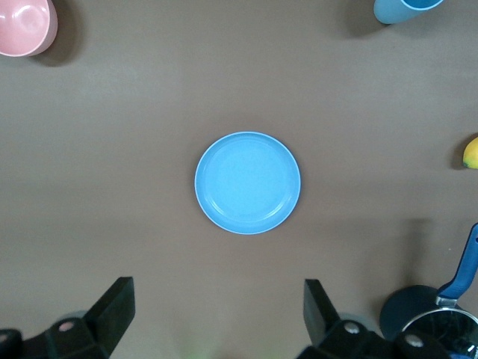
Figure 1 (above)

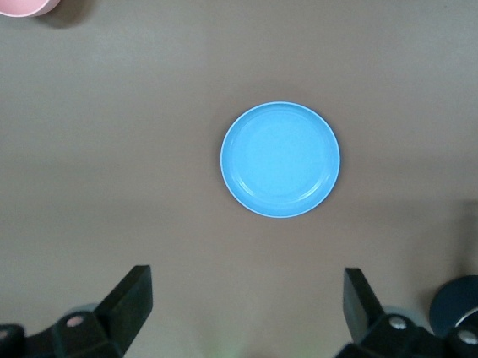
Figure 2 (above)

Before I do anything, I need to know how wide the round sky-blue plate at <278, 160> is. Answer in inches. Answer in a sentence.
I'd estimate 8.0 inches.
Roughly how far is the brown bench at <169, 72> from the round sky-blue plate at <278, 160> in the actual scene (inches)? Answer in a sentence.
That's roughly 9.3 inches.
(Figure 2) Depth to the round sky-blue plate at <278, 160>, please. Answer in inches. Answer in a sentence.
The round sky-blue plate at <278, 160> sits about 22.2 inches away.
